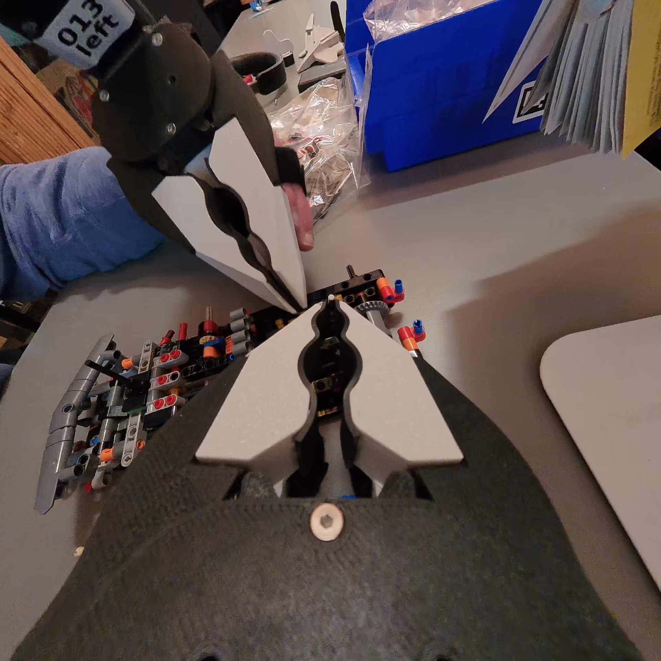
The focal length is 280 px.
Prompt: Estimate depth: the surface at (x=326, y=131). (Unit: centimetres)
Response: 30

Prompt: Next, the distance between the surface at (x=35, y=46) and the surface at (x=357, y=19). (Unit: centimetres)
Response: 251

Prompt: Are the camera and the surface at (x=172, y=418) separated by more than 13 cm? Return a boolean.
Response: false

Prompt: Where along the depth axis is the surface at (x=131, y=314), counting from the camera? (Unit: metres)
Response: 0.27

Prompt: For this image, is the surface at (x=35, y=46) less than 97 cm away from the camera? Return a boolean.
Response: false

